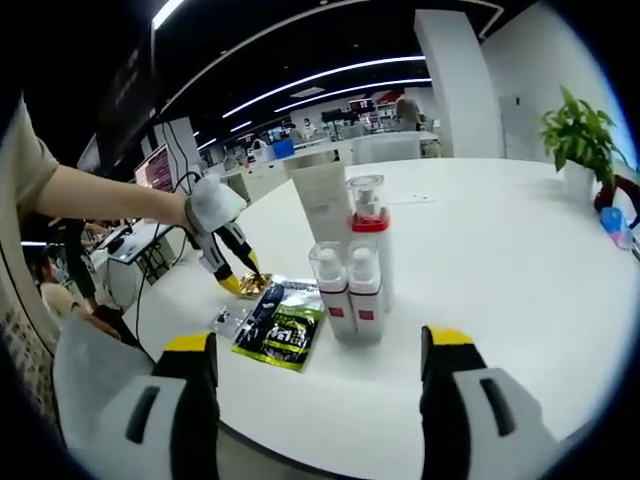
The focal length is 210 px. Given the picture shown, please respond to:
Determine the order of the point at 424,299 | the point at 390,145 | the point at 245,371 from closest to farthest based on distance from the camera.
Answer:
the point at 245,371 → the point at 424,299 → the point at 390,145

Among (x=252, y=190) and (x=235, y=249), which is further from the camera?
(x=252, y=190)

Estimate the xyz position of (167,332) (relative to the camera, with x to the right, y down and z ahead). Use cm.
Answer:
(-28.9, 17.9, 29.7)

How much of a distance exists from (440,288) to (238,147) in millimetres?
5709

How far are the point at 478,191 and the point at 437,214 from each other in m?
0.218

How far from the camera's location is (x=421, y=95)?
402.9 centimetres

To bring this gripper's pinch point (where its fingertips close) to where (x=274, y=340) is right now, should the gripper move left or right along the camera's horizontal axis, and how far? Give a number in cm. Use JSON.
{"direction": "left", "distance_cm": 6.8}

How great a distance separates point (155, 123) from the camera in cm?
293.4

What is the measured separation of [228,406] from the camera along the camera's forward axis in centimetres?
16.9

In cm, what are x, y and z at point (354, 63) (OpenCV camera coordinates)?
(77.1, -370.9, 323.0)

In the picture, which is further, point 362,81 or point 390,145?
point 362,81

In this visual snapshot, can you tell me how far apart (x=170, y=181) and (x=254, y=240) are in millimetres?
345

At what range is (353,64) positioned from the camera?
10.666ft

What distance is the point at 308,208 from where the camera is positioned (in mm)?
228

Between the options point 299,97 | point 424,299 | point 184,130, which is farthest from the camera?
point 299,97

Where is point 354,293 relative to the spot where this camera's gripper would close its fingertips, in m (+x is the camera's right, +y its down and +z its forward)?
(0.022, -0.006, 0.058)

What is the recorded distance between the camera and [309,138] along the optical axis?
4349 mm

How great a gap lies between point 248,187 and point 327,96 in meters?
3.609

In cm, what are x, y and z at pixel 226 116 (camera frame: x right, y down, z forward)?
(-244.8, -328.8, 454.7)

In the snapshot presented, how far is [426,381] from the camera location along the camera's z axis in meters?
0.069

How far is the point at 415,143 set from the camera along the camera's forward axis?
1015mm

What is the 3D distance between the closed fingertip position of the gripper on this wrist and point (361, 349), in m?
0.117

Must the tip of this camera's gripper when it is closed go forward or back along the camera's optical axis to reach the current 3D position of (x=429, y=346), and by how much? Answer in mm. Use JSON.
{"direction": "back", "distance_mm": 46}

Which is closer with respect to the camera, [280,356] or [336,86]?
[280,356]

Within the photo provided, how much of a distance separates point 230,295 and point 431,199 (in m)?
0.537

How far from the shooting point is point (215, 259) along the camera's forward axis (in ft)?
0.980

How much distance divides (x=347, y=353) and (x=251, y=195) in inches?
124.65
